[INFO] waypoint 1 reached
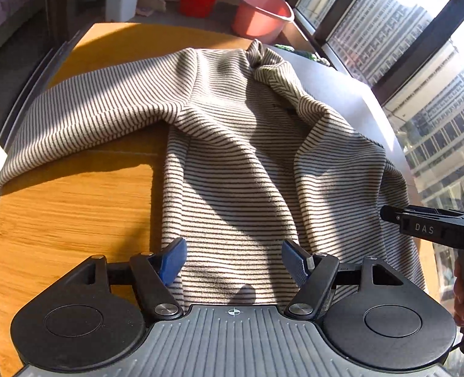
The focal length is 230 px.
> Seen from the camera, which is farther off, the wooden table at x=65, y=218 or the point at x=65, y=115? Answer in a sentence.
From the camera's viewpoint, the farther of the wooden table at x=65, y=218 and the point at x=65, y=115 is the point at x=65, y=115.
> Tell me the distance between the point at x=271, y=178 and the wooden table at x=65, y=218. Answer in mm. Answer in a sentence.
The actual distance between the point at x=271, y=178 and the wooden table at x=65, y=218 is close to 174 mm.
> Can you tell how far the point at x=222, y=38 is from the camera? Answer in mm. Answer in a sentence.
The point at x=222, y=38 appears at a camera distance of 319 mm.
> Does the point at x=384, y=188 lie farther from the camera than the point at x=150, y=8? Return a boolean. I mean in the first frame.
False
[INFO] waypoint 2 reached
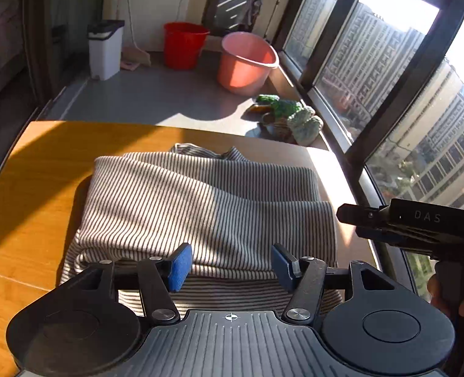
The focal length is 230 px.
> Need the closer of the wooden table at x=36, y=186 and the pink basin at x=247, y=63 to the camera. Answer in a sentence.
Between the wooden table at x=36, y=186 and the pink basin at x=247, y=63, the one more in the foreground is the wooden table.
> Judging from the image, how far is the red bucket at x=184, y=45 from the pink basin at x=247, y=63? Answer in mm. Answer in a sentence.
The red bucket at x=184, y=45 and the pink basin at x=247, y=63 are 462 mm apart.
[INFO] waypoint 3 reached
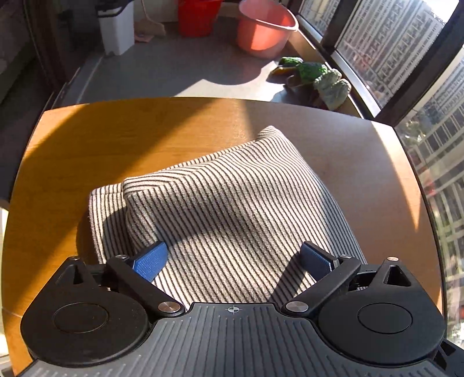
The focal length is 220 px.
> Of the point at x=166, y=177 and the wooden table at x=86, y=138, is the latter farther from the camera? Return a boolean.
True
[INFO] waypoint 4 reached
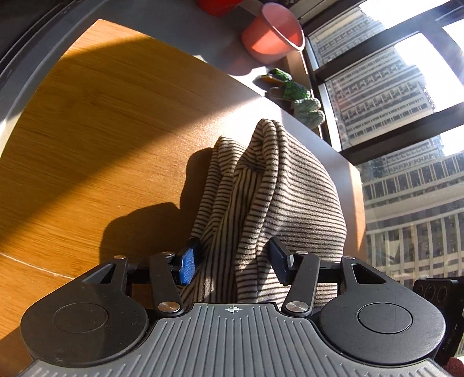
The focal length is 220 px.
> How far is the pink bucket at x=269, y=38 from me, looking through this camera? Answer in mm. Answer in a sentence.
In camera coordinates, the pink bucket at x=269, y=38 has a depth of 1049 mm.
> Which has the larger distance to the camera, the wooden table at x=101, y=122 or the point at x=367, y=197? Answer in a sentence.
Of the wooden table at x=101, y=122 and the point at x=367, y=197, the camera is farther from the point at x=367, y=197.
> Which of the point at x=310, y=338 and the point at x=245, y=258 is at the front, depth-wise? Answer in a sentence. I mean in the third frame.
In the depth comparison of the point at x=310, y=338 and the point at x=245, y=258, the closer one is the point at x=310, y=338.
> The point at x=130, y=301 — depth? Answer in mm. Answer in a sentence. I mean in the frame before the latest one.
Along the camera's viewing axis, the point at x=130, y=301 is 61 mm out.
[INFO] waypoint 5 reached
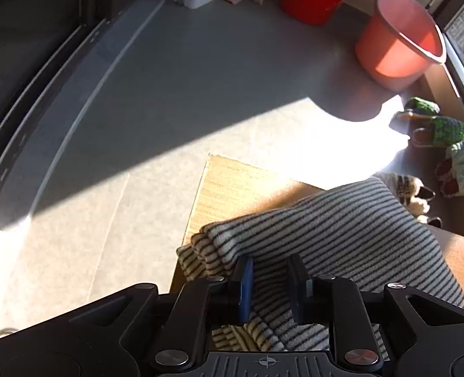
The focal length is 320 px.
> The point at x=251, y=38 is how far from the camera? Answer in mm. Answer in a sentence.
The point at x=251, y=38 has a depth from the camera of 1148 mm.
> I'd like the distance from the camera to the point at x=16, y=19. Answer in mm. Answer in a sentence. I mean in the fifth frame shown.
The estimated depth of the point at x=16, y=19 from the camera is 846 mm.
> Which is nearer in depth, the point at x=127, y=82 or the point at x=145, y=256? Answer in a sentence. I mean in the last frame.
The point at x=127, y=82 and the point at x=145, y=256 differ in depth, and the closer of them is the point at x=145, y=256.
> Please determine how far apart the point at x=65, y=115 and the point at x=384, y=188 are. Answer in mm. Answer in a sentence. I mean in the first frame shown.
The distance separating the point at x=65, y=115 and the point at x=384, y=188 is roughly 347 mm.
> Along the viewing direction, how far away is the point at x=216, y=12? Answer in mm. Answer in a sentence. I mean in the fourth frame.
The depth at the point at x=216, y=12 is 1080 mm.
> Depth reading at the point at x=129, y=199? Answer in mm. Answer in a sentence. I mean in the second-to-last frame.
The point at x=129, y=199 lies at roughly 144 mm from the camera.
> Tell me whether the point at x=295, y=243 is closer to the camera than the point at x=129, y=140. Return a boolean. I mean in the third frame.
True
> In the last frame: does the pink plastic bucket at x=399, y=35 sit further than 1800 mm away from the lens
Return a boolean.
False
